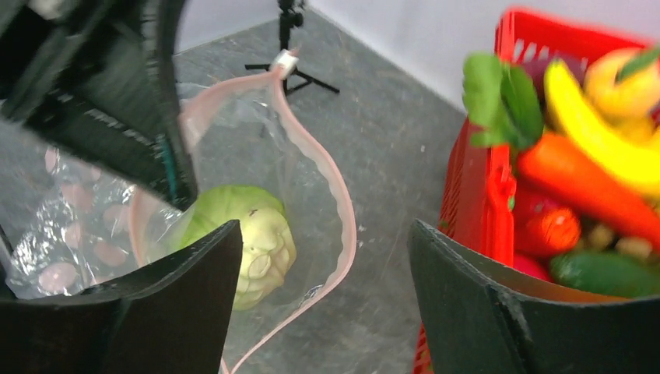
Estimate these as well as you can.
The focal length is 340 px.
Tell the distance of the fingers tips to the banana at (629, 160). 0.299 m
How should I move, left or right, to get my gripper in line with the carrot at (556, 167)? right
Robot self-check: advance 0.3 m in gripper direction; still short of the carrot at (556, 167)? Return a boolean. false
